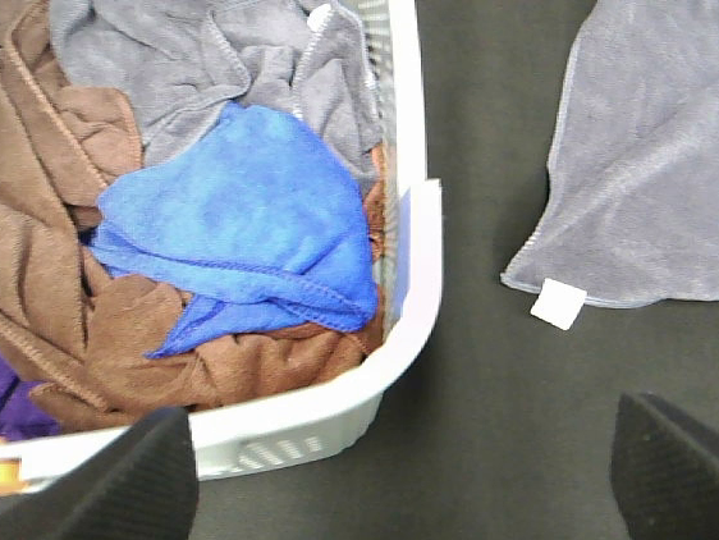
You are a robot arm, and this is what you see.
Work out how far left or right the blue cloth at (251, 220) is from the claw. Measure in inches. 3.0 inches to the left
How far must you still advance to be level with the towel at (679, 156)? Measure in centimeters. 34.0 centimeters
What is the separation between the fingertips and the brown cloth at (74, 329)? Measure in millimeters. 254 millimeters
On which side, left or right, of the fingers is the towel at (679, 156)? right
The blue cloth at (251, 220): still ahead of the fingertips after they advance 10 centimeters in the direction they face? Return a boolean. true
